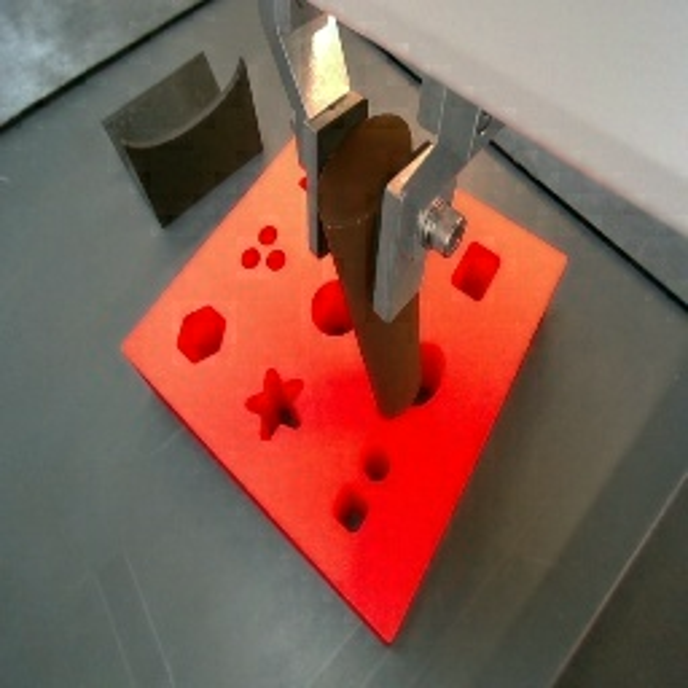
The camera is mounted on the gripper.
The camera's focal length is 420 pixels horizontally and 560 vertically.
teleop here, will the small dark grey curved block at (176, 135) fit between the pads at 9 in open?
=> yes
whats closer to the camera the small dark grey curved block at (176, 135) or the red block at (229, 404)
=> the red block
